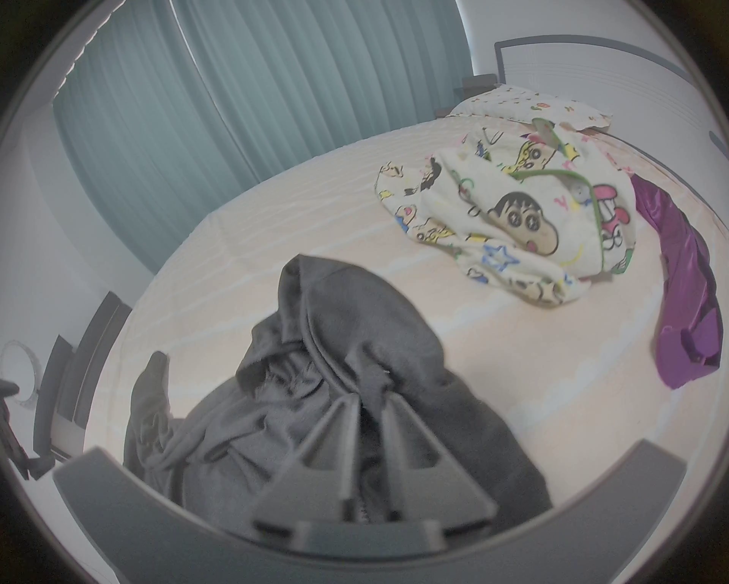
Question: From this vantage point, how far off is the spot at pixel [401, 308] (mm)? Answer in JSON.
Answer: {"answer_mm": 124}

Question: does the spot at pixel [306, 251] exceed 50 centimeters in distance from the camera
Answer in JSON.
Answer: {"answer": false}

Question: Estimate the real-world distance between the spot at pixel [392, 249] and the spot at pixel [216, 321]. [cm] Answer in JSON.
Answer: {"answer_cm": 24.1}

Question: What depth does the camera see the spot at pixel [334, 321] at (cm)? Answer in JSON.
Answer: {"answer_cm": 12.7}

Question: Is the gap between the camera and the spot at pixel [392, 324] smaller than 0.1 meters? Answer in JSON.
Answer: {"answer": false}

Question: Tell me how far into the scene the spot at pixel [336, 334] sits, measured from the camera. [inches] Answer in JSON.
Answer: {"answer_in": 4.8}

